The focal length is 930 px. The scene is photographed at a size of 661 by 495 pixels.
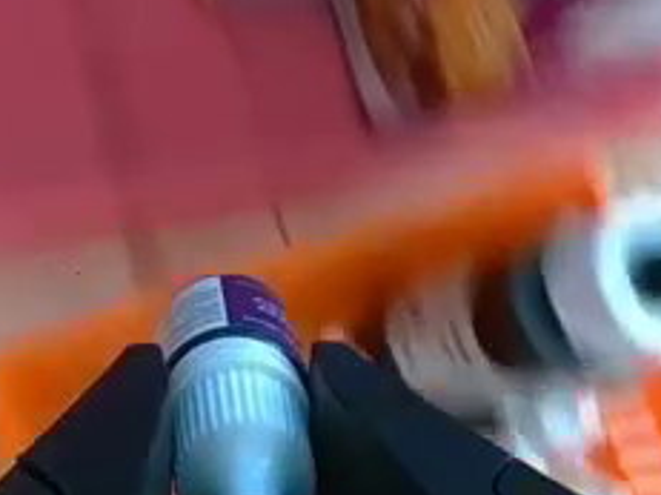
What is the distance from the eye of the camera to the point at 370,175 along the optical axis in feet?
0.913

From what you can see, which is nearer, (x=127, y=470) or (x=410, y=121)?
(x=127, y=470)

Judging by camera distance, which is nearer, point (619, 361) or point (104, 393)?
point (104, 393)

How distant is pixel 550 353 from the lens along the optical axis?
0.630 feet

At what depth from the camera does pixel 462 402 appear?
0.746 feet

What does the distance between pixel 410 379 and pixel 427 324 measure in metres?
0.019

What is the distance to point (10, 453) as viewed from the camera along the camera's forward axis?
166 mm

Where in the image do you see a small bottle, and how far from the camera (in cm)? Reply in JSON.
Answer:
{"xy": [238, 407], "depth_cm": 9.4}

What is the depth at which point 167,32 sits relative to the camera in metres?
0.263

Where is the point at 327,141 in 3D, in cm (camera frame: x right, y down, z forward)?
(-0.2, -3.1, 27.5)

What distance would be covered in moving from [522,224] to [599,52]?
4.2 cm

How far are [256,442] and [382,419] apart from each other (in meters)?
0.013

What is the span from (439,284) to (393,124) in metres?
0.060

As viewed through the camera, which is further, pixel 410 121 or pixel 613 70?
pixel 410 121

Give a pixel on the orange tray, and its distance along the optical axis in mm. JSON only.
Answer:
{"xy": [50, 381], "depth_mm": 181}

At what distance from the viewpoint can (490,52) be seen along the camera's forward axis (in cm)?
22.3

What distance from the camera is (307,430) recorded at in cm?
10.0

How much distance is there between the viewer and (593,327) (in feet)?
0.597

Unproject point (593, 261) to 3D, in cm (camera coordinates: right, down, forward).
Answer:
(4.7, 0.3, 18.0)
